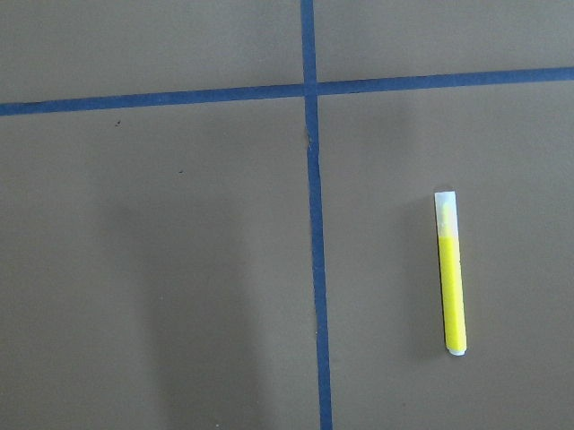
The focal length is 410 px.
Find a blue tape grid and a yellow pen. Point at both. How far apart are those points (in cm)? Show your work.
Blue tape grid: pixel (311, 89), depth ≈ 33.4 cm
Yellow pen: pixel (445, 201), depth ≈ 33.2 cm
Difference across the image ≈ 14.0 cm
Depth difference = 33.4 - 33.2 = 0.2 cm
Distance = √(difference across the image² + depth difference²) = √(14.0² + 0.2²) = 14.0 cm
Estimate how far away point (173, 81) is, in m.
0.337
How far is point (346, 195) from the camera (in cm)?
33.9
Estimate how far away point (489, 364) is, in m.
0.345
